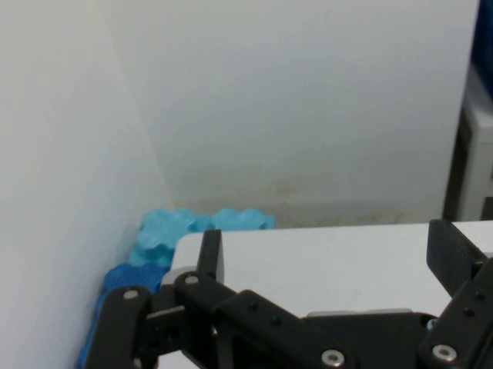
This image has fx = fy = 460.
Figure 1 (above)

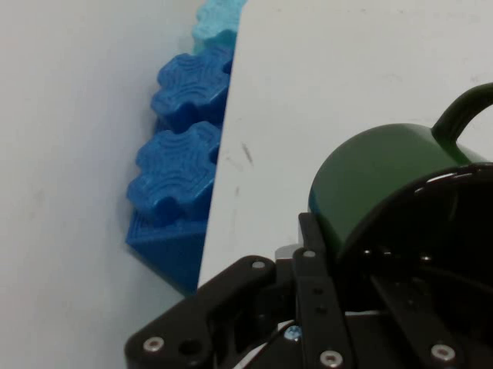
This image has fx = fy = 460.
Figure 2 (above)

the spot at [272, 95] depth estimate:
0.502 metres
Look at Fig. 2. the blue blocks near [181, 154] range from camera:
0.543 metres
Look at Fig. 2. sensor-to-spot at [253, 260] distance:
0.148 metres
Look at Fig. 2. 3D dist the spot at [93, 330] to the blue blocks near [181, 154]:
0.214 metres
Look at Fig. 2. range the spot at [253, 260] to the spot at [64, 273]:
0.380 metres
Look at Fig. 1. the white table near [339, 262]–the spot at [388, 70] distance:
0.519 metres
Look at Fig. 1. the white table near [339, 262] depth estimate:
0.804 metres
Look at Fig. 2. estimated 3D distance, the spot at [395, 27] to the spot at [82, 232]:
0.398 metres
